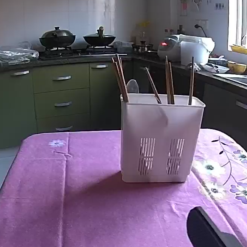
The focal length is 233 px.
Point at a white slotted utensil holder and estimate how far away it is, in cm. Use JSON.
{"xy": [162, 139], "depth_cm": 38.6}
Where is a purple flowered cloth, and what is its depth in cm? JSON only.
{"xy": [116, 238], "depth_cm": 31.6}
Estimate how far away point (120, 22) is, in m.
2.251
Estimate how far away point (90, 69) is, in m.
1.844
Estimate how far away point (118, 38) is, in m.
2.320
